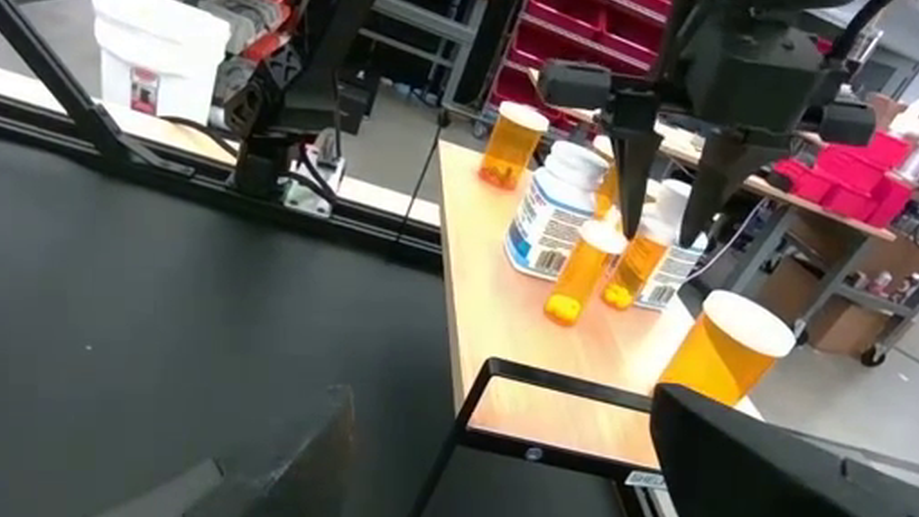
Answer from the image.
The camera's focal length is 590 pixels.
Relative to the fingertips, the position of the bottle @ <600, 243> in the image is higher.
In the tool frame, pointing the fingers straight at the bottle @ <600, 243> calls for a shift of 0.08 meters right and 0.03 meters down.
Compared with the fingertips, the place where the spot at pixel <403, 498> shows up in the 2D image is lower.
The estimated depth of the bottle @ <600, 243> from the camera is 0.33 meters.
